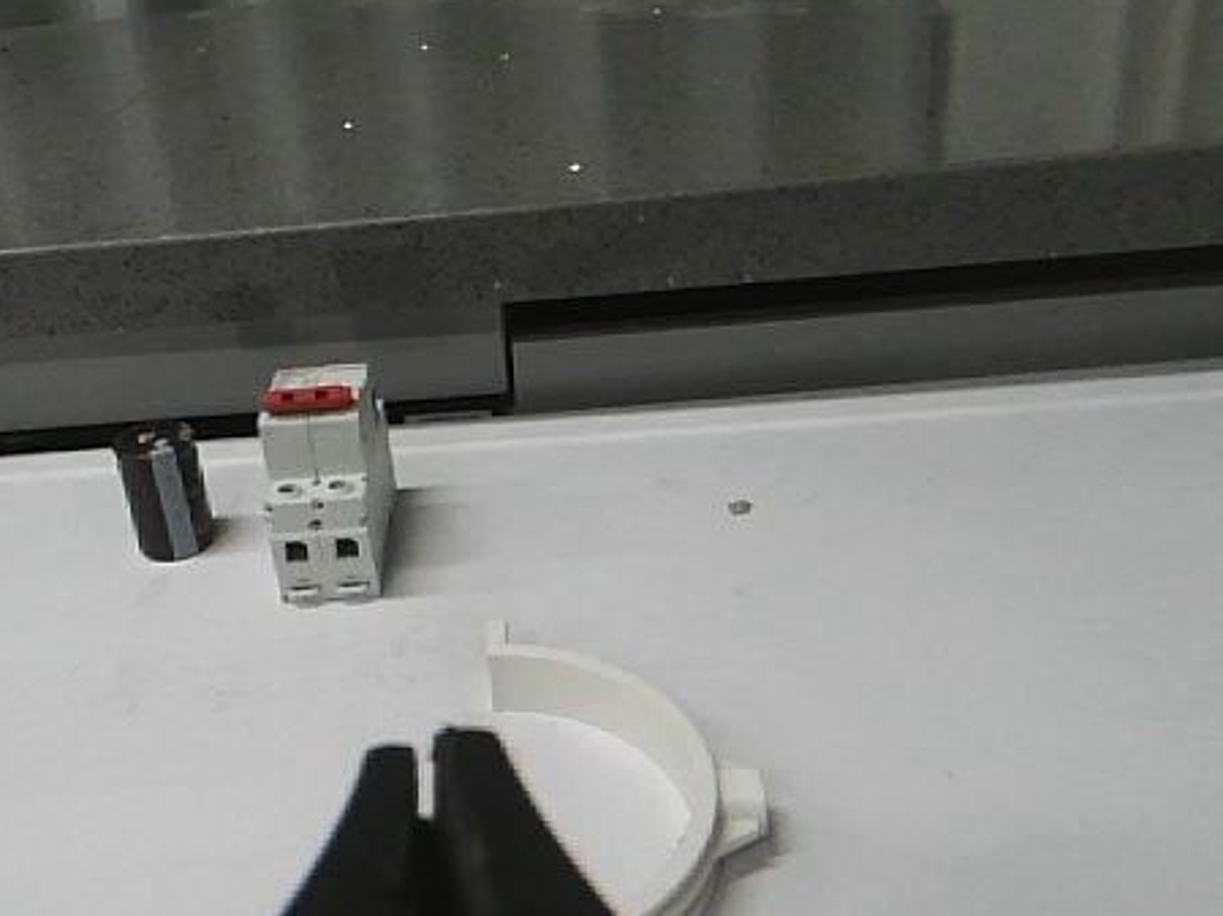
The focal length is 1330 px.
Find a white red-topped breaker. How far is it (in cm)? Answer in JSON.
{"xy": [322, 490], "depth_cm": 45.4}
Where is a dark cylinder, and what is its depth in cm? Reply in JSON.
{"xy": [161, 496], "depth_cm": 49.5}
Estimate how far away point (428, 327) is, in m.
0.572
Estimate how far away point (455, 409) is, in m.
0.593
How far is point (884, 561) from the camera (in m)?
0.451
